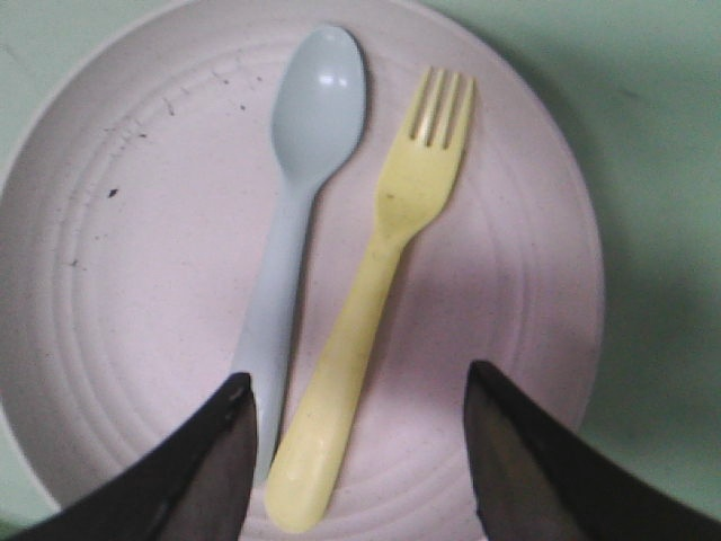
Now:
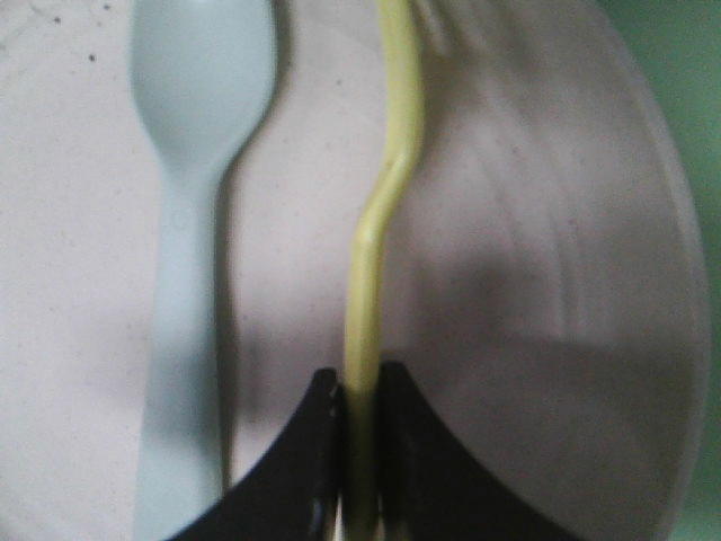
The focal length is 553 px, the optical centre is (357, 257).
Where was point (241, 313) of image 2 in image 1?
[313, 280]
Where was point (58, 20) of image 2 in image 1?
[226, 82]
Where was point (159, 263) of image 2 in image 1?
[265, 240]
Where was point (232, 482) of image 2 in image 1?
[290, 394]
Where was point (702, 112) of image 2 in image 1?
[617, 190]
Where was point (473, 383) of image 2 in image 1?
[460, 343]
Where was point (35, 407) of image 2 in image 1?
[160, 329]
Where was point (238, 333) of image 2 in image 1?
[309, 292]
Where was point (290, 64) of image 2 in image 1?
[368, 128]
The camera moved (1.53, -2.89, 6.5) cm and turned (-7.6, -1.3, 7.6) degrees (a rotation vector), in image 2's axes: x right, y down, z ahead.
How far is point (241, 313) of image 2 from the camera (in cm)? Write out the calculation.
Same point in image 1: (313, 280)
Lens distortion: small
Without the rotation = (313, 280) rotated by (7.6, 1.3, -7.6) degrees = (324, 212)
Parallax in y = 212 − 313 = -101 px
Pixels from centre = 212 − 257 = -45 px
Depth = (focal length × move down − pixels from centre × move ahead) ÷ parallax = (553 × (-2.89) − (-45) × 6.5) ÷ (-101) = (-1598.17 − (-292.5)) ÷ (-101) = -1305.67 ÷ (-101) = 12.9 cm
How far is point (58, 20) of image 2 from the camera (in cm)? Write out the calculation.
Same point in image 1: (226, 82)
Lens distortion: small
Without the rotation = (226, 82) rotated by (7.6, 1.3, -7.6) degrees = (205, 18)
Parallax in x = 205 − 58 = 147 px
Pixels from centre = 205 − 357 = -152 px
Depth = (focal length × move right − pixels from centre × move ahead) ÷ parallax = (553 × 1.53 − (-152) × 6.5) ÷ 147 = (846.09 − (-988)) ÷ 147 = 1834.09 ÷ 147 = 12.5 cm
